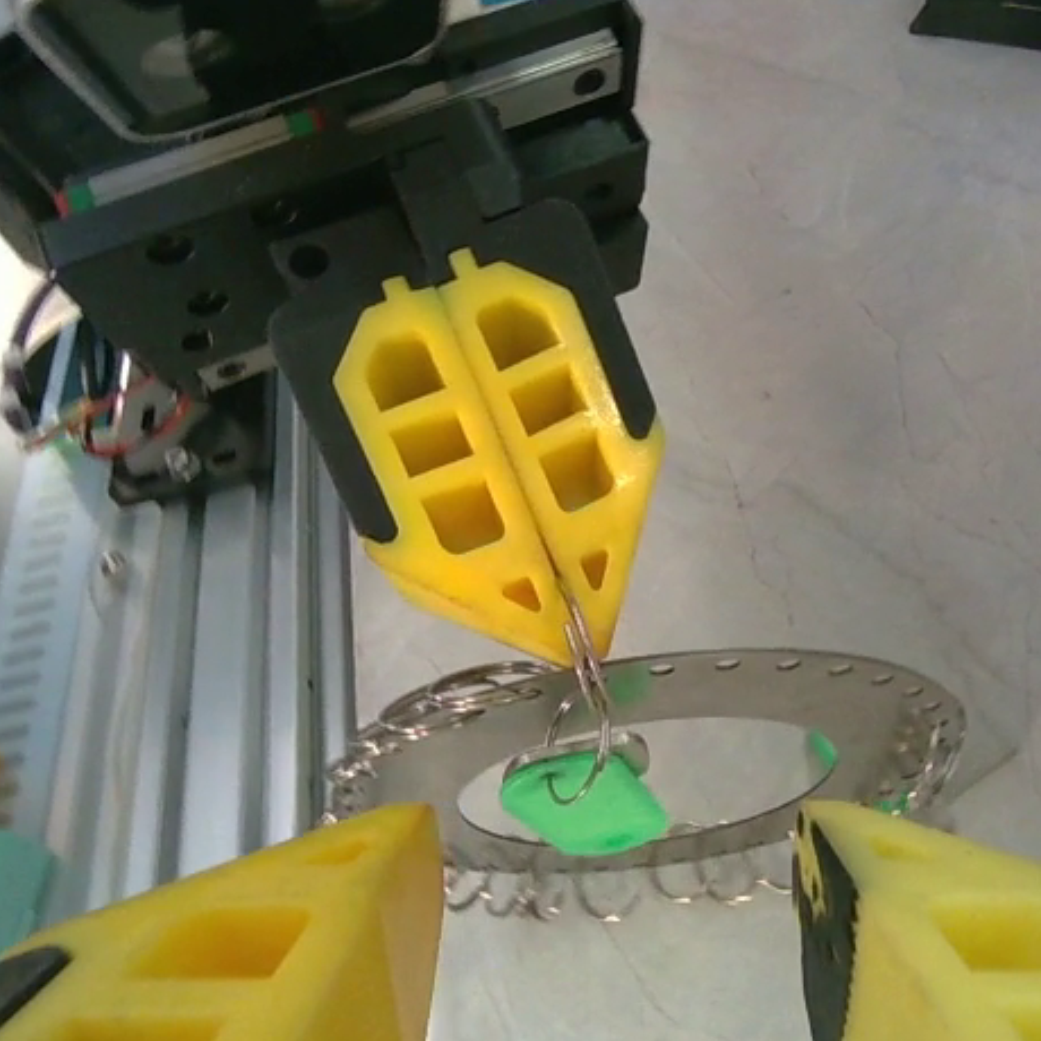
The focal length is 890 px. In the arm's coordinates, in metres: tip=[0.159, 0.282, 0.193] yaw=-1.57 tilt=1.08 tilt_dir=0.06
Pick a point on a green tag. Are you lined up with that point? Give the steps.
Green tag: at (618, 815)
Spot straight below the gripper: (685, 1026)
Gap right in the picture ≈ -0.005 m
Gap up in the picture ≈ 0.019 m
Picture right, in the arm's axes = (cos(yaw), sin(yaw)) = (cos(-1.57), sin(-1.57)) = (0.001, -1.000)
Picture up, in the arm's axes = (-sin(yaw), cos(yaw)) = (1.000, 0.001)
Move = gap right * picture right + gap up * picture up = -0.005 * (0.001, -1.000) + 0.019 * (1.000, 0.001) = (0.019, 0.005) m
Target = tip + move = (0.159, 0.282) + (0.019, 0.005) = (0.178, 0.287) m
Distance to move = sqrt(0.019^2 + 0.005^2) = 0.01965 m
Lined up (within 0.02 m)? 0.01965 < 0.02, so yes
